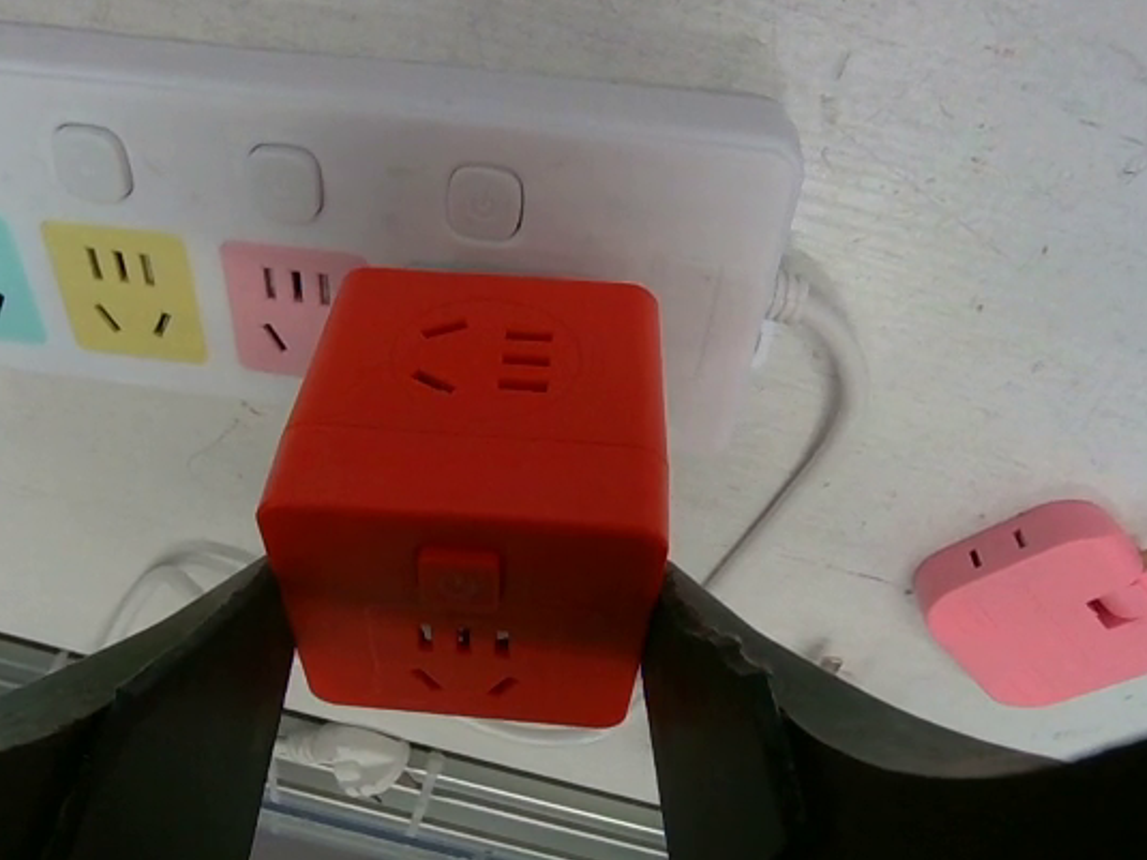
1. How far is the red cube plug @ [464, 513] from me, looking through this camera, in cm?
approximately 11.7 centimetres
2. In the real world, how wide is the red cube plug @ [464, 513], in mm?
approximately 57 millimetres
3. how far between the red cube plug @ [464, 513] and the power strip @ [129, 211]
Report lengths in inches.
approximately 4.6 inches
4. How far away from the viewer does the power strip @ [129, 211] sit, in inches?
approximately 7.1 inches
